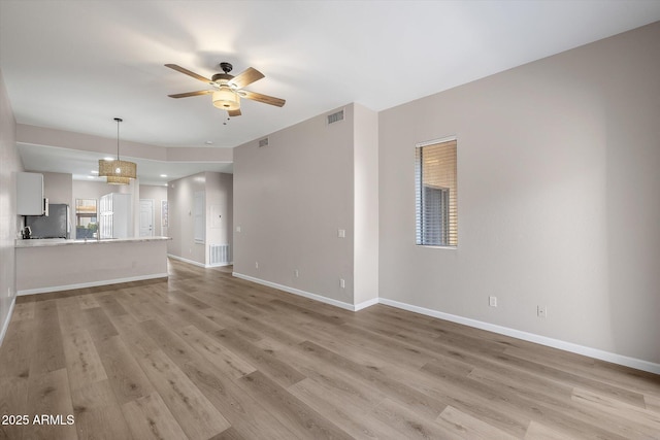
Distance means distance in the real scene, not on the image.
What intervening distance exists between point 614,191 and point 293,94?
3.82 m

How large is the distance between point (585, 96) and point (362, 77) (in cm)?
235

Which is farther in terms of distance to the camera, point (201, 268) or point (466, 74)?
point (201, 268)

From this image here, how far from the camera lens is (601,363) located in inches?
112

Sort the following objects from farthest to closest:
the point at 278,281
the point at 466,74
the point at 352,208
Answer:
the point at 278,281 → the point at 352,208 → the point at 466,74

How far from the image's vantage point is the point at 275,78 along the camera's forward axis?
371 centimetres

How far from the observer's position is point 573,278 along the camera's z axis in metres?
3.05

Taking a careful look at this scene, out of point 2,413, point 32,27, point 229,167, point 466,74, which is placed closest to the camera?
point 2,413

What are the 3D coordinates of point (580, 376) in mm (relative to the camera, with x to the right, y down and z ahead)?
(2206, 1383, 2600)

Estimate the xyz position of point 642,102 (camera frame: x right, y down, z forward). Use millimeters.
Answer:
(2881, -1082, 2713)

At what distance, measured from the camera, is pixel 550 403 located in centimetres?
223

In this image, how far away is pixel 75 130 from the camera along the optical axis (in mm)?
5773

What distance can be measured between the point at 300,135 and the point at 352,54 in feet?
7.56

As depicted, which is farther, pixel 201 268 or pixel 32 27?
pixel 201 268

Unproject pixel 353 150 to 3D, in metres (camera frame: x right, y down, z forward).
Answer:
(0.35, -1.04, 4.44)

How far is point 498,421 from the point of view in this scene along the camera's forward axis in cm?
202

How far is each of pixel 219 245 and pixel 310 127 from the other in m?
5.15

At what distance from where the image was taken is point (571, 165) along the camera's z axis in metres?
3.06

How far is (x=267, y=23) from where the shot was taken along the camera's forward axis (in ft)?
8.71

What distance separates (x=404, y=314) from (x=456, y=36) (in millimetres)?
3437

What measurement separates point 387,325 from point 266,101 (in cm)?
316

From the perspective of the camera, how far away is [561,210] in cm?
312
